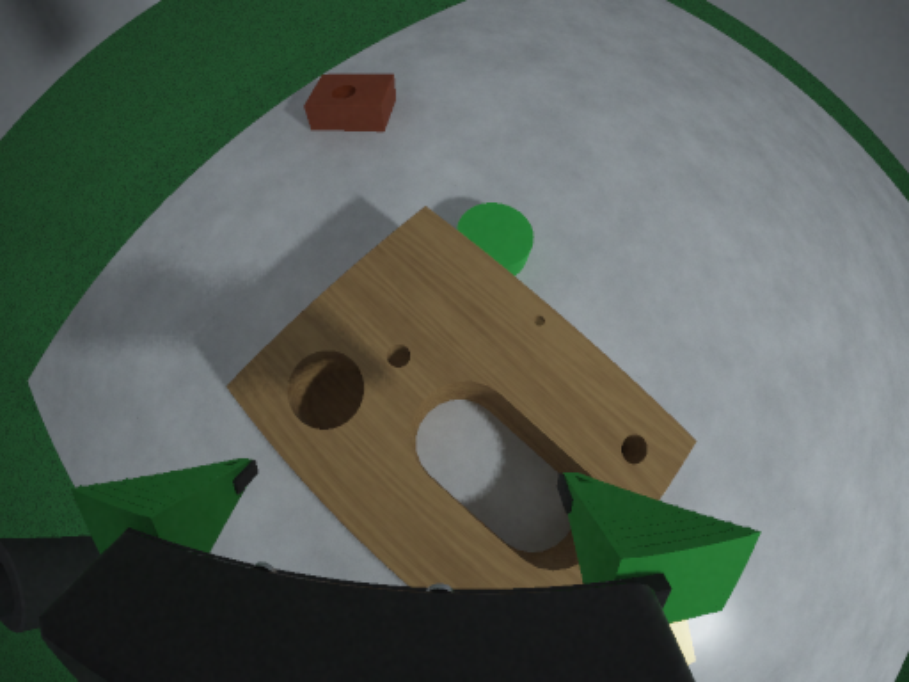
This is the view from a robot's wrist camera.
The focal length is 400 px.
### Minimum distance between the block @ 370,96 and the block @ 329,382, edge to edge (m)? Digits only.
0.126

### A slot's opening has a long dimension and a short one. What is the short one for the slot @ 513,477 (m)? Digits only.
0.051

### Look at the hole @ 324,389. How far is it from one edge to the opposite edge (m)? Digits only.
0.039

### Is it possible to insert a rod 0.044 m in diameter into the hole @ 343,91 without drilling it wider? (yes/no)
No

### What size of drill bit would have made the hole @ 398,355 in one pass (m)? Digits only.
0.012

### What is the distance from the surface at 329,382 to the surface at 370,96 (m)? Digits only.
0.229

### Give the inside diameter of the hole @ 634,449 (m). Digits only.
0.015

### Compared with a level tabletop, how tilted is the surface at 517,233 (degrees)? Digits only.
0

